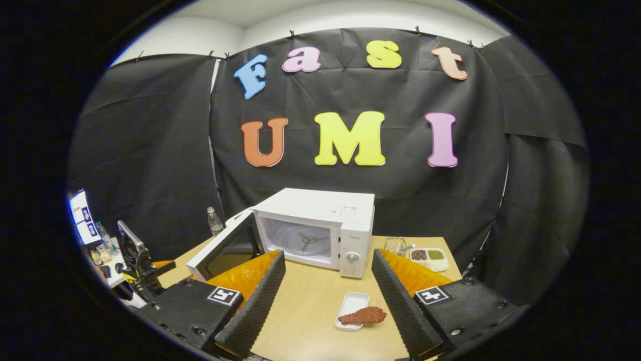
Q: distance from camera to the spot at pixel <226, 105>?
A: 0.888 m
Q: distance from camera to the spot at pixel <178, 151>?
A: 0.752 m
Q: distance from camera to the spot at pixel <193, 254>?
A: 0.558 m
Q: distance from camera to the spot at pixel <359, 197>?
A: 0.642 m
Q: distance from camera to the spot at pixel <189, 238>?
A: 0.835 m
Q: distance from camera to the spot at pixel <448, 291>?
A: 0.054 m
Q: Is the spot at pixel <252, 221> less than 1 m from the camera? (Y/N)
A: Y
